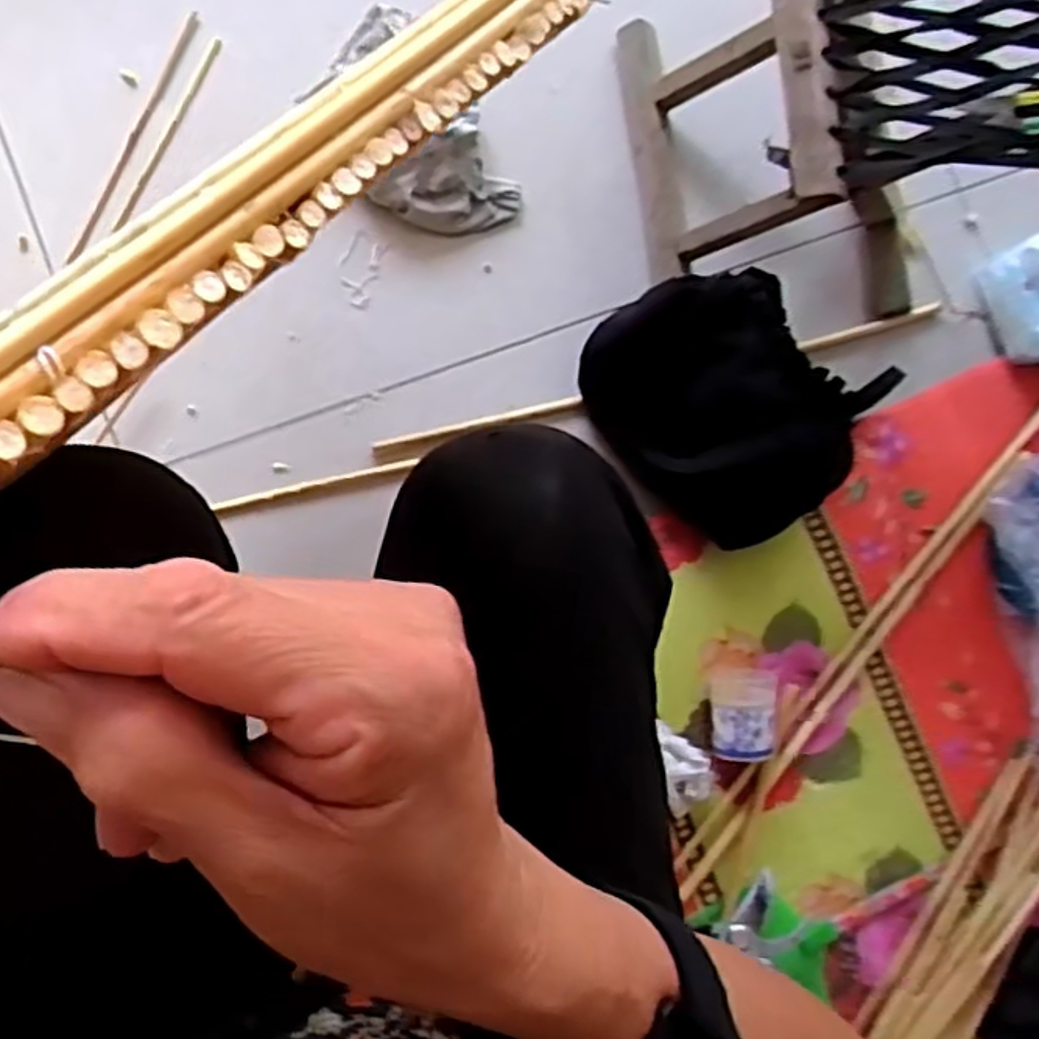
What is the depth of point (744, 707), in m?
0.806
